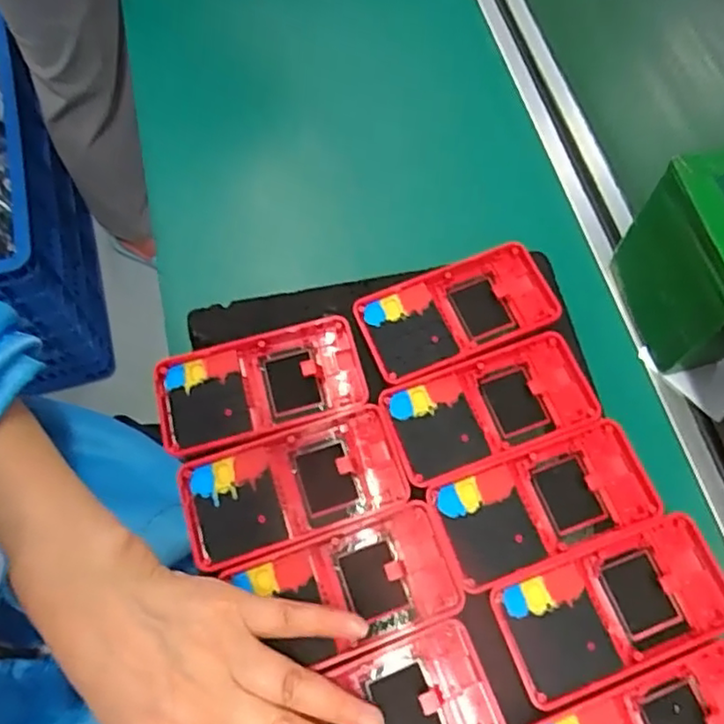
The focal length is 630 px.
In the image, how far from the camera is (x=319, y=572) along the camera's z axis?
13.66 inches

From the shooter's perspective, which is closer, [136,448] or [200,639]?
[200,639]

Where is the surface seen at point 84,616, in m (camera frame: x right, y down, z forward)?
(-0.134, 0.123, 0.309)

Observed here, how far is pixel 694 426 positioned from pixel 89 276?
1.099 metres

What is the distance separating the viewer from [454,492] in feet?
1.173

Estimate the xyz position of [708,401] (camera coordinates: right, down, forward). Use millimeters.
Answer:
(229, 26, 413)

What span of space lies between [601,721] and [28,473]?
32.2 centimetres

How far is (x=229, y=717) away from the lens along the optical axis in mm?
295

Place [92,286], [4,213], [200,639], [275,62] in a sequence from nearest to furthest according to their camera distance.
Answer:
1. [200,639]
2. [275,62]
3. [4,213]
4. [92,286]

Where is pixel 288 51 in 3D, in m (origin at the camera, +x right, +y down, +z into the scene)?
(-0.090, -0.383, 0.773)

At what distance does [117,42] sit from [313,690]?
2.793 ft

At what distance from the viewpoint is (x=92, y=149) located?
103.8 centimetres

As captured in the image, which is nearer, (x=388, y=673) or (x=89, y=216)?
(x=388, y=673)

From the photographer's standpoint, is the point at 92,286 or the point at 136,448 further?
the point at 92,286

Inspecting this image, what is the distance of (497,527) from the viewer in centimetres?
35.2

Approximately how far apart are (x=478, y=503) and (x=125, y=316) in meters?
1.222

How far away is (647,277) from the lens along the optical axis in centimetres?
40.4

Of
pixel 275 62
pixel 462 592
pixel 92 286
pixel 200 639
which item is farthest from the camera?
pixel 92 286

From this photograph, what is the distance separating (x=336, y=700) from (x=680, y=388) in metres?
0.279

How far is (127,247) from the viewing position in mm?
1324

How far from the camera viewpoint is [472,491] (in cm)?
35.9

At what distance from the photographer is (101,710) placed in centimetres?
30.3

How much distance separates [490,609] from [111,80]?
87.7 centimetres
